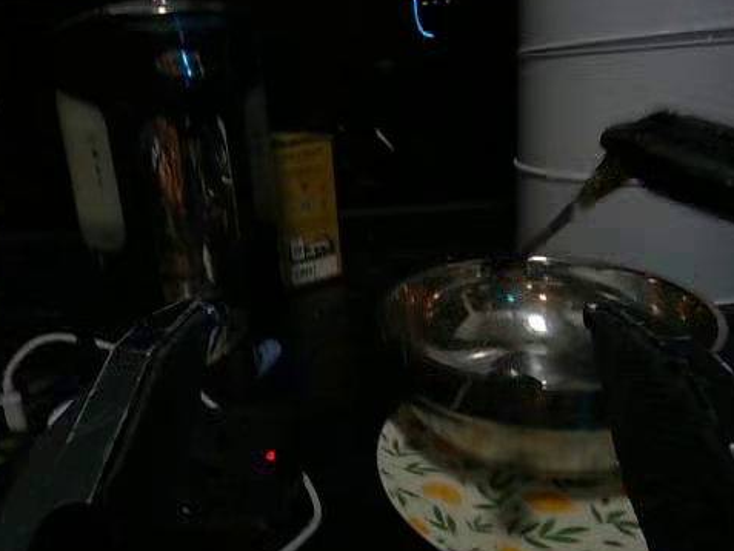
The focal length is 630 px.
Question: For this image, is the spot at pixel <242, 422> less than 60 centimetres away from the camera?
[a] No
[b] Yes
Answer: b

Question: Would you say the spot at pixel <647, 6> sits under 24 centimetres away from the camera?
[a] No
[b] Yes
Answer: a

Question: What's the range from the camera to the spot at pixel <520, 328>?
[a] 35.6 centimetres
[b] 57.6 centimetres
[c] 151.2 centimetres
[d] 93.3 centimetres
Answer: a

Question: Could you figure out which of the spot at pixel <293, 180> and the spot at pixel <48, 379> is farther away?
[a] the spot at pixel <293, 180>
[b] the spot at pixel <48, 379>
Answer: a

